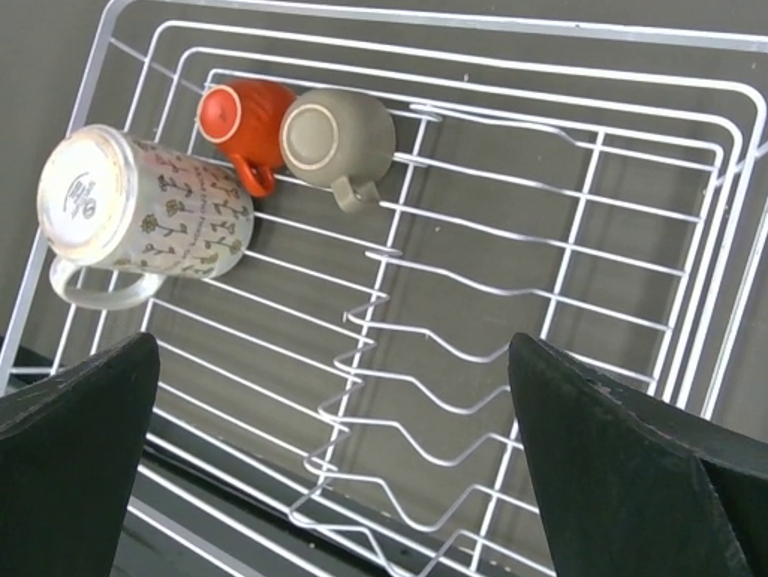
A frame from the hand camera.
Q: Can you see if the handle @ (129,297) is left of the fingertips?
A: Yes.
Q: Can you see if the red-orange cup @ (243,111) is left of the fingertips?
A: Yes.
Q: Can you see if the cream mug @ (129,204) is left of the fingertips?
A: Yes.
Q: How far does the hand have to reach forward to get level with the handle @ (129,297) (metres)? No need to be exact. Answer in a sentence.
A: The forward distance from the fingertips along the gripper's pointing direction to the handle @ (129,297) is 0.18 metres.
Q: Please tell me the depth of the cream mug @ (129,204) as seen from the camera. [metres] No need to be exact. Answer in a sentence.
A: The distance from the camera to the cream mug @ (129,204) comes out to 0.34 metres.
